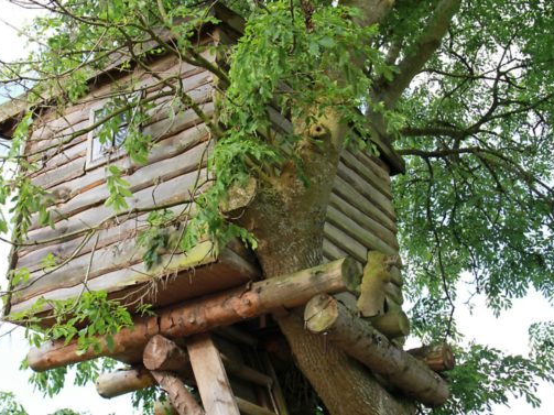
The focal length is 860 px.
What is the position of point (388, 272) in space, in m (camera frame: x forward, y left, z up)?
(7.24, -0.93, -0.55)

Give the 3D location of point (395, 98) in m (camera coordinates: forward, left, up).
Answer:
(9.31, -1.28, 1.18)

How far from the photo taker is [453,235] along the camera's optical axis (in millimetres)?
11818

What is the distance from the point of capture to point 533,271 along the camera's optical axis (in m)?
11.3

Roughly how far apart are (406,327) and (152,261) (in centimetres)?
211

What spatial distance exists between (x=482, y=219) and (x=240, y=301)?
20.5 feet

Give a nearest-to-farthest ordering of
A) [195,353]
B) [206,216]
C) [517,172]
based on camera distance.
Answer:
[206,216] < [195,353] < [517,172]

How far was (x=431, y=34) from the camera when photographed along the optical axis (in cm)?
972

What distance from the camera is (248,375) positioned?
7.10 metres

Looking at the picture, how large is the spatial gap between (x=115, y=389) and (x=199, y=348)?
4.50 feet

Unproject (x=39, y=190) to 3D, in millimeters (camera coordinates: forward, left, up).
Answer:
(5885, 1637, 114)

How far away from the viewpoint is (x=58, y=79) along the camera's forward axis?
21.8ft

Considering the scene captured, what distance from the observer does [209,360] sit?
21.9 feet

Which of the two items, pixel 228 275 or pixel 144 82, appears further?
pixel 144 82

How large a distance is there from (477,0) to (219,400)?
739 centimetres

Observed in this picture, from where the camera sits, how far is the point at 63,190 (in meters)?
7.38

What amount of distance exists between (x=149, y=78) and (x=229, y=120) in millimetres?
1649

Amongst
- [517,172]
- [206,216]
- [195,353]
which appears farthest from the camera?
[517,172]

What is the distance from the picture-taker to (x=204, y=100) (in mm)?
6816

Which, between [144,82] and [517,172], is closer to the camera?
[144,82]

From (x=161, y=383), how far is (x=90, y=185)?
5.78 feet

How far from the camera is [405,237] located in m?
12.7

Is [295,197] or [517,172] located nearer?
[295,197]
